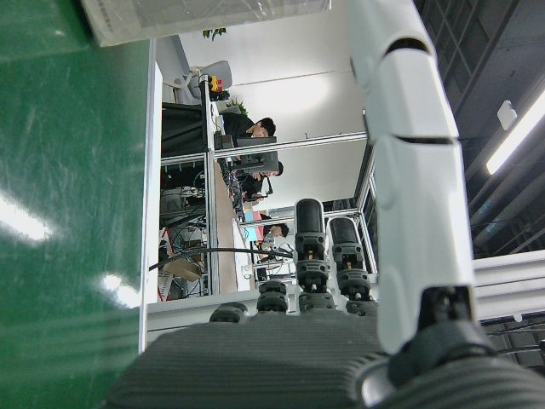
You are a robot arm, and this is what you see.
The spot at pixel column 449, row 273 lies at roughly seven centimetres from the camera.
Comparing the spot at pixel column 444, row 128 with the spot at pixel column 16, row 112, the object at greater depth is the spot at pixel column 16, row 112.
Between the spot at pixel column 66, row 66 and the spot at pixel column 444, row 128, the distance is twenty-two centimetres.
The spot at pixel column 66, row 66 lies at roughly twenty-three centimetres from the camera.
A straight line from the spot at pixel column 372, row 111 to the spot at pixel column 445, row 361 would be five centimetres long.
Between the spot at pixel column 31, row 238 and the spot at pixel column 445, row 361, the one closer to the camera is the spot at pixel column 445, row 361.
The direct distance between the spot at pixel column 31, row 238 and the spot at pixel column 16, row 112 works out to six centimetres.
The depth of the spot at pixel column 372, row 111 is nine centimetres.
